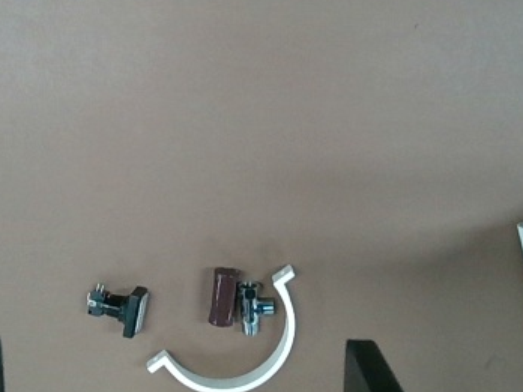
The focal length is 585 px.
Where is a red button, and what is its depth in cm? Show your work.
Pixel: (224, 298)
Endpoints: (221, 327), (227, 268)
Size in pixels = √((227 − 221)² + (327 − 268)²) = 59 px
Physical size ≈ 6.5 cm
Distance = focal length × physical size ÷ size in pixels = 585 × 6.5 ÷ 59 = 64.4 cm
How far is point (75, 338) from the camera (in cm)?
67.1
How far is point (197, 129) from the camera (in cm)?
65.4
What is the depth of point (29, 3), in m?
0.635
